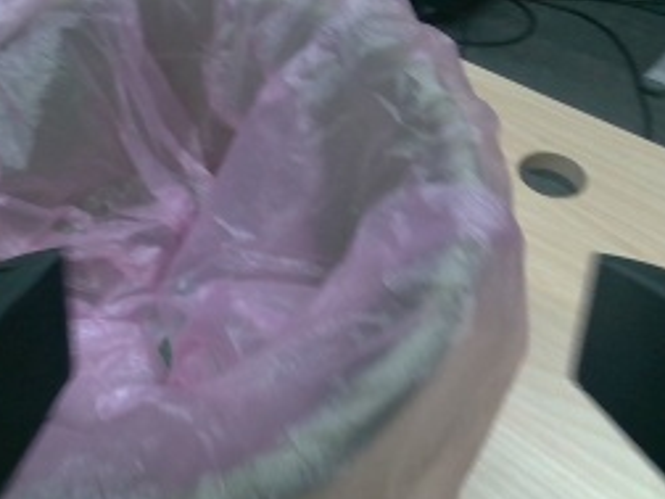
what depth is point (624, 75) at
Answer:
Point (624, 75) sits about 166.4cm away.
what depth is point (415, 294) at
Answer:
Point (415, 294) sits about 14.3cm away.
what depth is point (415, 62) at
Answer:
Point (415, 62) sits about 19.3cm away.
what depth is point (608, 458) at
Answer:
Point (608, 458) sits about 32.7cm away.
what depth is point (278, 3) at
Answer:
Point (278, 3) sits about 21.9cm away.
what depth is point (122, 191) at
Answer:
Point (122, 191) sits about 25.9cm away.
